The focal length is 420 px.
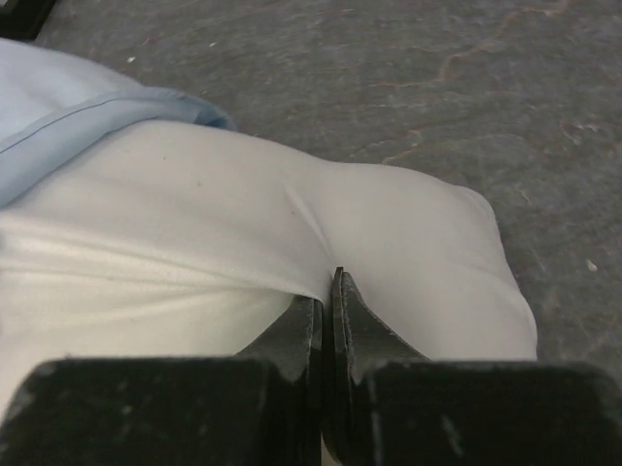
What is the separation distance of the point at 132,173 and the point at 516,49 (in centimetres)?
43.9

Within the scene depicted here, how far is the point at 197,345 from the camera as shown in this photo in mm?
149

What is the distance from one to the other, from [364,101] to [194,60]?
8.26 inches

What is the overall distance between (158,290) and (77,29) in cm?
53.5

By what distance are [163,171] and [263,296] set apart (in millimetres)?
79

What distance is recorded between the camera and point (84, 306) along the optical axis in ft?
0.529

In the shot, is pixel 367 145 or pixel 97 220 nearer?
pixel 97 220

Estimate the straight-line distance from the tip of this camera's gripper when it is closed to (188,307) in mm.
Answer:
53

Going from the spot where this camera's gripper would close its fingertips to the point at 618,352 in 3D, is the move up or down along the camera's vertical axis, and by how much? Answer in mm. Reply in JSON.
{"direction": "down", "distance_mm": 77}

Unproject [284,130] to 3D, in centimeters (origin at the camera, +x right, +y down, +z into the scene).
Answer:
(-2.7, -10.7, 44.1)

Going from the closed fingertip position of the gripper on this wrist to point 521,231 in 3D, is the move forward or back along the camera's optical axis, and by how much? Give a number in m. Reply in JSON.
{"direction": "forward", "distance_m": 0.214}

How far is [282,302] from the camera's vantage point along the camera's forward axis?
0.495 feet

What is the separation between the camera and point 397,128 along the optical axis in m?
0.425

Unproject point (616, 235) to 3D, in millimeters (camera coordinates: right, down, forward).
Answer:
(269, 2, 351)

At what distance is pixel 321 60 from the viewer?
476 mm

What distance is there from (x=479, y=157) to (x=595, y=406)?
40.5cm

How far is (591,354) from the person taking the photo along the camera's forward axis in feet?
1.032

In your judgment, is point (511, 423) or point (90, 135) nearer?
point (511, 423)

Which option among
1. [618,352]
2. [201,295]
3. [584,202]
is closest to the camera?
[201,295]

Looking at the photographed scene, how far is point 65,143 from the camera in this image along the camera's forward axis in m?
0.195

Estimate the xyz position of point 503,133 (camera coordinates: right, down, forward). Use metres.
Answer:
(0.193, -0.099, 0.407)

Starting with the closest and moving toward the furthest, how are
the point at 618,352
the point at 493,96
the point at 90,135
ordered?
the point at 90,135 < the point at 618,352 < the point at 493,96

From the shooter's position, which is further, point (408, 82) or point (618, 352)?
point (408, 82)

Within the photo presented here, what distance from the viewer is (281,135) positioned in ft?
1.439

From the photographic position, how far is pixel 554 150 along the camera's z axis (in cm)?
39.2

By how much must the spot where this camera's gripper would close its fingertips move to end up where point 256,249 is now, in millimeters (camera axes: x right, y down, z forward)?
(-28, -11, 14)

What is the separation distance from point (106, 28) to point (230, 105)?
22.0 centimetres
